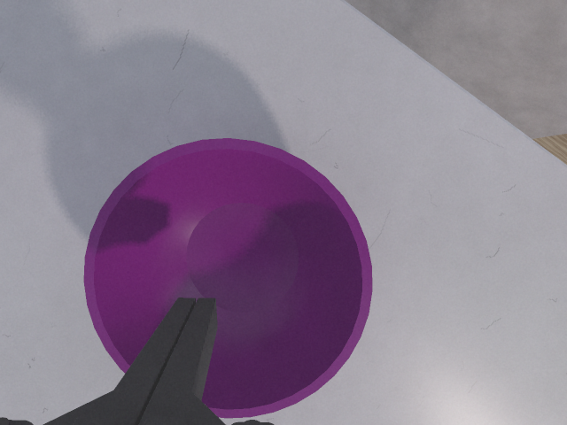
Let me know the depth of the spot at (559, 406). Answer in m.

0.132

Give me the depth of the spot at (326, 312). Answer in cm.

10.9

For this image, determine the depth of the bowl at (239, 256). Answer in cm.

12.2

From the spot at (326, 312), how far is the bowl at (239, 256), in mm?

39

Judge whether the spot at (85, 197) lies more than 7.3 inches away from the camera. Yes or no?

No.

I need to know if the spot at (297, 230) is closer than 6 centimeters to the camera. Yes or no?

No.

